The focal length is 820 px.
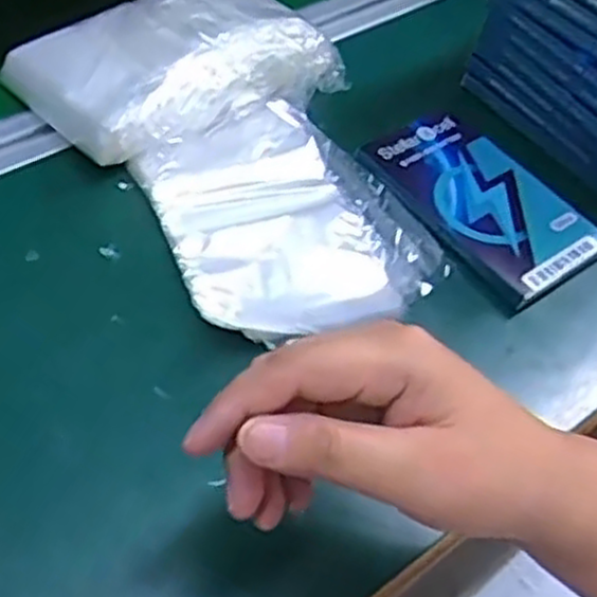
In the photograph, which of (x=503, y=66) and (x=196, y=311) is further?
(x=503, y=66)

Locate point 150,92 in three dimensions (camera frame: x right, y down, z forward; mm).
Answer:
(-83, -116, 449)

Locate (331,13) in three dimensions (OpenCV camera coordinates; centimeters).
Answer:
(2.5, -21.3, 60.4)

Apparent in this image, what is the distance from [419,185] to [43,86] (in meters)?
0.231

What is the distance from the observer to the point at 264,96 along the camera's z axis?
0.496m

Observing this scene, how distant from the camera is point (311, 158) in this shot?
49.6cm

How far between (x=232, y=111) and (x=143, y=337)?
165 millimetres

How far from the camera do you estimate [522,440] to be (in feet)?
0.948

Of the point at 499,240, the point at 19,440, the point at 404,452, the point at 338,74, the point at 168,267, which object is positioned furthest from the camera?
the point at 338,74

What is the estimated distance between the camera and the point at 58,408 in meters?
0.387

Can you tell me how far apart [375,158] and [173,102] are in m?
0.127

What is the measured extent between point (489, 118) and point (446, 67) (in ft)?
0.154

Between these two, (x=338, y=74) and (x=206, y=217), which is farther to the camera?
(x=338, y=74)

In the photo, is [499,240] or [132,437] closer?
[132,437]

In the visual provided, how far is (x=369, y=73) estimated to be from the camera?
1.959 ft

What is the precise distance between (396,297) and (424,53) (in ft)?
0.739

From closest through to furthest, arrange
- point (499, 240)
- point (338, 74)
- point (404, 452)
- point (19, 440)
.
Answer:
1. point (404, 452)
2. point (19, 440)
3. point (499, 240)
4. point (338, 74)

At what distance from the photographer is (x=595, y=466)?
30.9cm

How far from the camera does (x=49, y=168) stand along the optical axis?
463 millimetres

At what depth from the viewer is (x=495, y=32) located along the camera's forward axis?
0.531 m

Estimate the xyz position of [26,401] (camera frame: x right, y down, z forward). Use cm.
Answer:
(-13.0, 5.0, 38.7)

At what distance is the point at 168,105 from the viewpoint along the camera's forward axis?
0.464 meters

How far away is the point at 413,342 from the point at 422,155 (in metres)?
0.251
